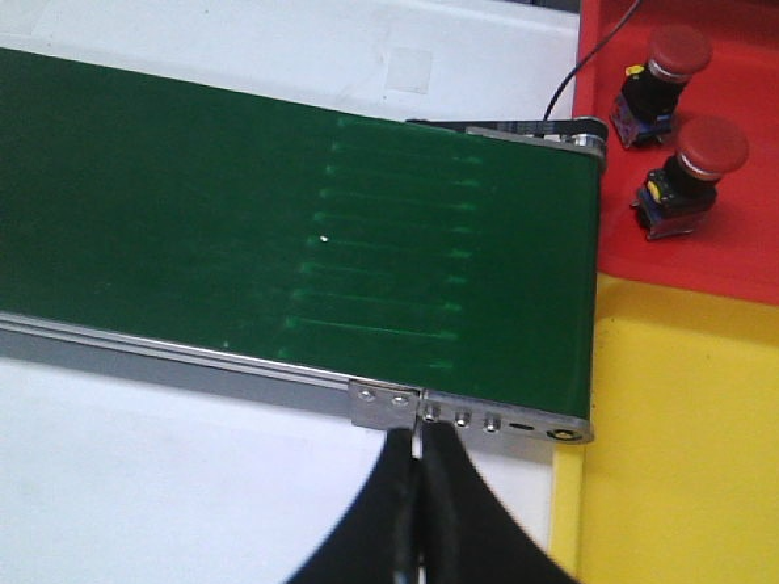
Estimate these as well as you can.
Figure out whether the red tray at pixel 765,246 lies left or right of the hand.
Right.

Would moving the gripper 80 cm in its pointing direction leave it still before the red button at pixel 679,49? (Y/N)
N.

Up or down from the gripper's aim in the wrist cam: how far to the yellow plastic tray at pixel 698,512? Round it.
Down by 15 cm.

How far forward until the jaws are level with the yellow plastic tray at pixel 698,512? Round it.
18 cm.

Is the yellow plastic tray at pixel 698,512 leftwards compared to the claw? (Y/N)
N.

How much does the wrist need to advance for the fingertips to be even with the red tray at pixel 765,246? Round it.
31 cm.

